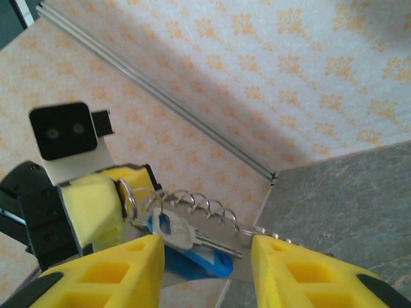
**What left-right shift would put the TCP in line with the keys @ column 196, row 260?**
left: 0.6 centimeters

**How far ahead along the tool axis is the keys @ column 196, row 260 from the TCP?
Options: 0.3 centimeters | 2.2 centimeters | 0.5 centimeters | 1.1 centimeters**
2.2 centimeters

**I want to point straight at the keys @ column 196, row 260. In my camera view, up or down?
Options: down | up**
down

